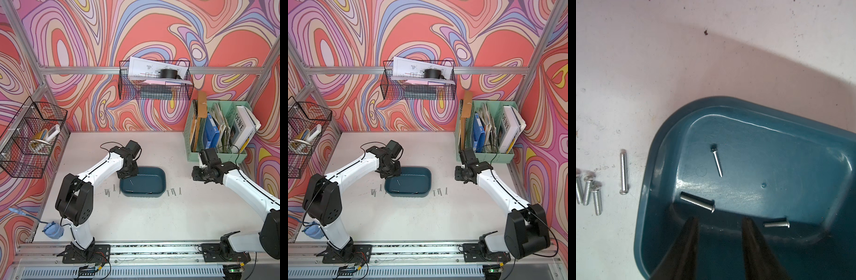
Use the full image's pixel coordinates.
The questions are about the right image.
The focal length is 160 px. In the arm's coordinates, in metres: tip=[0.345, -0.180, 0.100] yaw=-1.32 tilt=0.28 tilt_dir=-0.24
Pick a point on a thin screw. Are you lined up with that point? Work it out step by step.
Thin screw: pixel (717, 162)
Where the gripper would land: (709, 166)
Error right in the image ≈ 0.010 m
Error up in the image ≈ 0.005 m
Image right, in the arm's axes = (cos(yaw), sin(yaw)) = (cos(-1.32), sin(-1.32)) = (0.248, -0.969)
Image up, in the arm's axes = (-sin(yaw), cos(yaw)) = (0.969, 0.248)
Move = error right * image right + error up * image up = 0.010 * (0.248, -0.969) + 0.005 * (0.969, 0.248) = (0.007, -0.008) m
New position = tip + move = (0.345, -0.180) + (0.007, -0.008) = (0.352, -0.188) m
Distance to move = sqrt(0.007^2 + (-0.008)^2) = 0.011 m
Lined up (within 0.02 m)? 0.011 < 0.02, so yes
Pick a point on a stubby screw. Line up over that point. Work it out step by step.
Stubby screw: pixel (697, 203)
Where the gripper would land: (709, 166)
Error right in the image ≈ -0.013 m
Error up in the image ≈ -0.044 m
Image right, in the arm's axes = (cos(yaw), sin(yaw)) = (cos(-1.32), sin(-1.32)) = (0.248, -0.969)
Image up, in the arm's axes = (-sin(yaw), cos(yaw)) = (0.969, 0.248)
Move = error right * image right + error up * image up = -0.013 * (0.248, -0.969) + (-0.044) * (0.969, 0.248) = (-0.046, 0.002) m
New position = tip + move = (0.345, -0.180) + (-0.046, 0.002) = (0.299, -0.178) m
Distance to move = sqrt((-0.046)^2 + 0.002^2) = 0.046 m
Already lined up (within 0.02 m)? 0.046 >= 0.02, so no
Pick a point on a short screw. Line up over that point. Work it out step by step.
Short screw: pixel (777, 224)
Where the gripper would land: (709, 166)
Error right in the image ≈ 0.088 m
Error up in the image ≈ -0.080 m
Image right, in the arm's axes = (cos(yaw), sin(yaw)) = (cos(-1.32), sin(-1.32)) = (0.248, -0.969)
Image up, in the arm's axes = (-sin(yaw), cos(yaw)) = (0.969, 0.248)
Move = error right * image right + error up * image up = 0.088 * (0.248, -0.969) + (-0.080) * (0.969, 0.248) = (-0.056, -0.105) m
New position = tip + move = (0.345, -0.180) + (-0.056, -0.105) = (0.289, -0.285) m
Distance to move = sqrt((-0.056)^2 + (-0.105)^2) = 0.119 m
Already lined up (within 0.02 m)? 0.119 >= 0.02, so no
